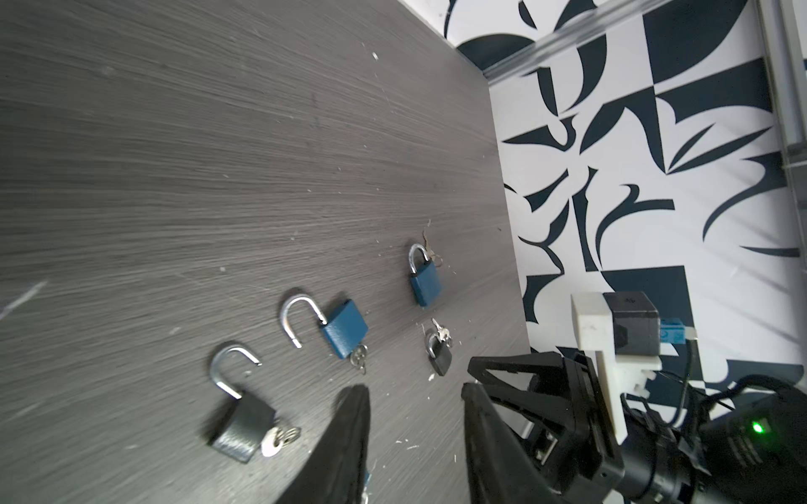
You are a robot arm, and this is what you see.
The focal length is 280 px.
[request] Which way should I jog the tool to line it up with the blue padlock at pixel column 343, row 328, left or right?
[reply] left
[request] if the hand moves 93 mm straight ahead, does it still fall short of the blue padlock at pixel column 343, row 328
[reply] yep
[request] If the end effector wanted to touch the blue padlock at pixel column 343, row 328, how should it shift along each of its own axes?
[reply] left: 60 mm / down: 90 mm / forward: 132 mm
